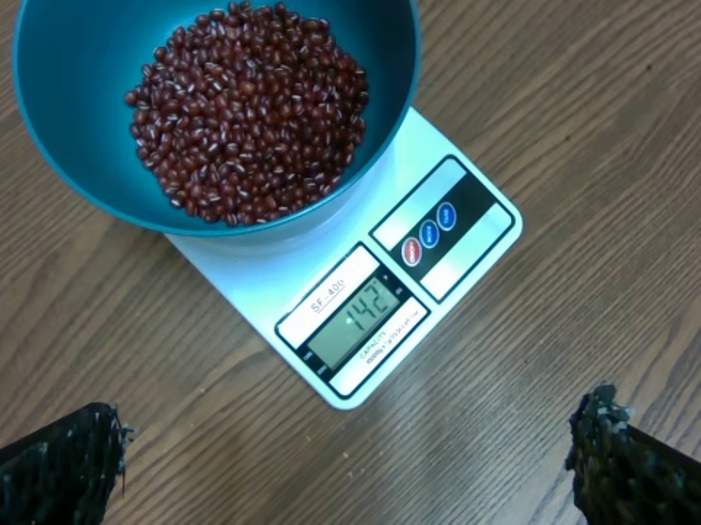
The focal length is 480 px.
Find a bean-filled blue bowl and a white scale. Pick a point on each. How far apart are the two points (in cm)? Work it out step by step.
Bean-filled blue bowl: at (85, 41), depth ≈ 22.5 cm
White scale: at (345, 279), depth ≈ 25.9 cm
Difference in the image plane ≈ 16.9 cm
Depth difference = 25.9 − 22.5 = 3.4 cm
Distance = √(difference in the image plane² + depth difference²) = √(16.9² + 3.4²) = 17.2 cm
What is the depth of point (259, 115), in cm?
23.4
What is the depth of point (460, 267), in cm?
26.6
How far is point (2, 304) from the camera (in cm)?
27.5
